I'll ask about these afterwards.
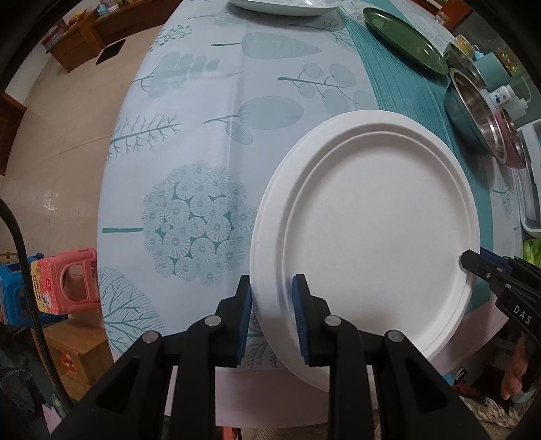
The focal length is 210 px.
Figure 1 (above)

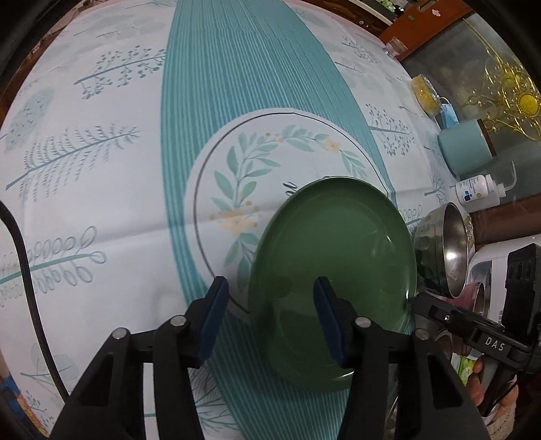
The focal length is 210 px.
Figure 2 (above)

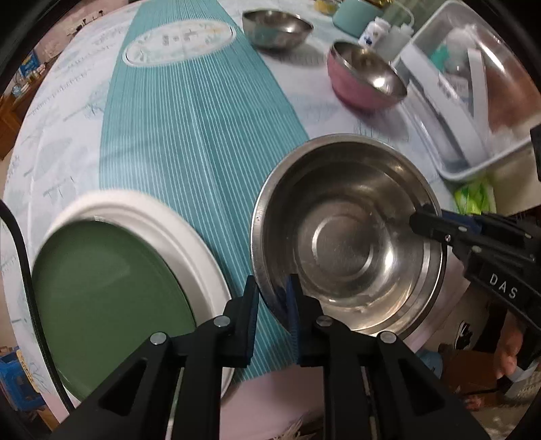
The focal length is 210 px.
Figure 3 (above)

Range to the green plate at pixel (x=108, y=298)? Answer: 11.9 centimeters
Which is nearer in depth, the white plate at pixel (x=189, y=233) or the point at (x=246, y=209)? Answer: the white plate at pixel (x=189, y=233)
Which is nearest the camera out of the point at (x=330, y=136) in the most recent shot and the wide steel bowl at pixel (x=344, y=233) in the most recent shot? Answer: the point at (x=330, y=136) in the most recent shot
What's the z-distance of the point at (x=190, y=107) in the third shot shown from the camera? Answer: 19.1 centimeters
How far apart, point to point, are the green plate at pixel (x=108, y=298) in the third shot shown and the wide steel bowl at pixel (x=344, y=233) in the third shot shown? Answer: 19.7 centimeters
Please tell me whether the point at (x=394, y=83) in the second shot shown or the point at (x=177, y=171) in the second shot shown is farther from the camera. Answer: the point at (x=394, y=83) in the second shot shown
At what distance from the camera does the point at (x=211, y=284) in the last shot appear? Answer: 14.6 centimeters
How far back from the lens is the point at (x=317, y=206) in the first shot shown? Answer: 13.1 centimeters
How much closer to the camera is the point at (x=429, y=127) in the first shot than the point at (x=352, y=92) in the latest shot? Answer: 3.4 centimeters
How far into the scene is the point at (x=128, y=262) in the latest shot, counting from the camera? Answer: 12.3 centimeters
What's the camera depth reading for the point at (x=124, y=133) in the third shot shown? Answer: 17.0 centimeters
